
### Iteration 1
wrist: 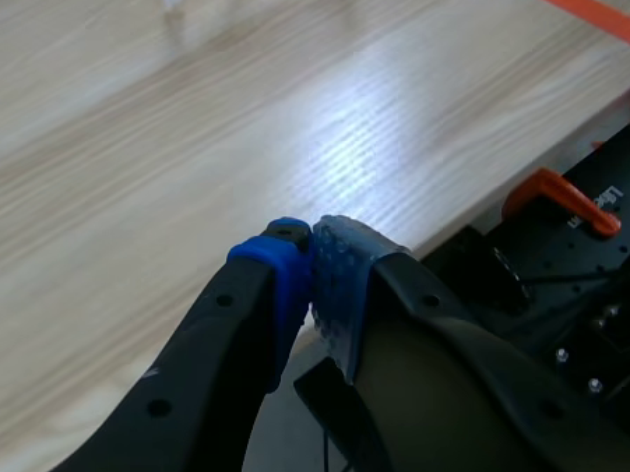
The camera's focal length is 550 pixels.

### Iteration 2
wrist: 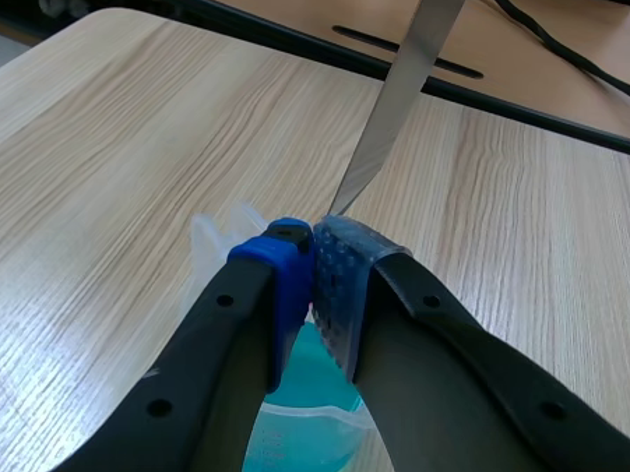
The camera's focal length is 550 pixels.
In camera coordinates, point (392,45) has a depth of 0.631 m.
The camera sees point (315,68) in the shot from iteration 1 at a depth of 0.336 m.
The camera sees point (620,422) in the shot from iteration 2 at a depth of 0.325 m.
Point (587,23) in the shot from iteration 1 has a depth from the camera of 0.337 m.
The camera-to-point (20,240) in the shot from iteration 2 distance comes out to 0.336 m.
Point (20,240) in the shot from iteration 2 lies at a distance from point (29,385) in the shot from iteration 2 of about 0.106 m.
